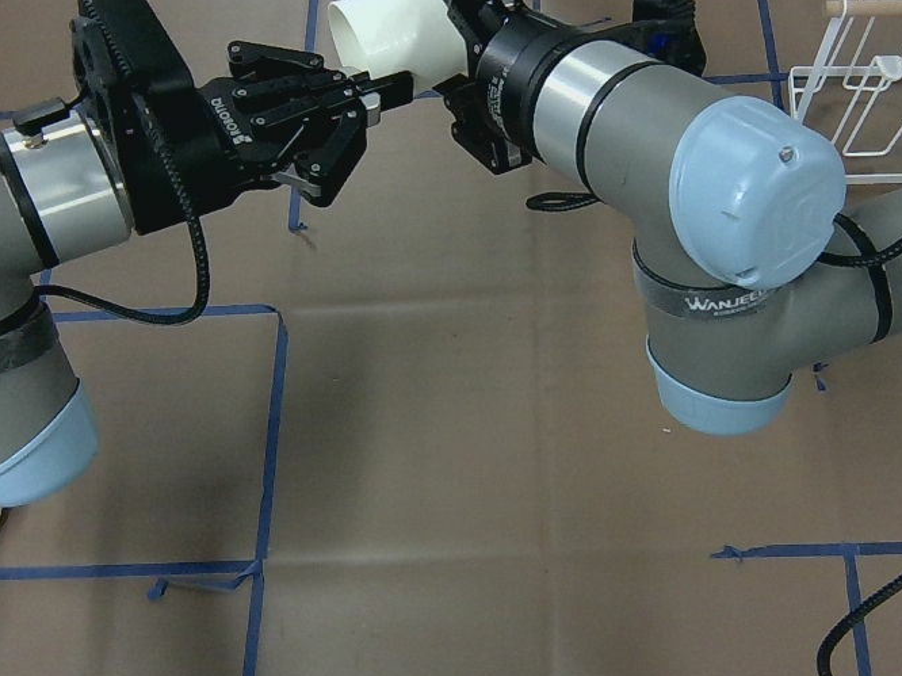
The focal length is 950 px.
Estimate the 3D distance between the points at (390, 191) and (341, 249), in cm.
7.8
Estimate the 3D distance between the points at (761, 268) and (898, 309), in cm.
11.8
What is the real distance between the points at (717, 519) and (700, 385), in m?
0.33
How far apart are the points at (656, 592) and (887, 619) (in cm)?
18.2
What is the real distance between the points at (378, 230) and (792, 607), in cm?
50.5
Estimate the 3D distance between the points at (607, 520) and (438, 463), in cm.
15.5
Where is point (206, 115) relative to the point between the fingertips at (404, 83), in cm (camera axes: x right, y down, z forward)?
-9.6, 3.8, -8.4
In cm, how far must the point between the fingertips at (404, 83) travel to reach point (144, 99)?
18.6
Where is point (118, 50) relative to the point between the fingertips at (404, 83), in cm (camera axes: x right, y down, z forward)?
-11.8, 1.9, -14.3
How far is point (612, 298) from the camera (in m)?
0.88
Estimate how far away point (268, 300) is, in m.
0.90
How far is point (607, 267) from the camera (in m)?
0.89
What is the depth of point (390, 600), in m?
0.78
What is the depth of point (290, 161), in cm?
55.0
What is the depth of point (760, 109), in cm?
41.5
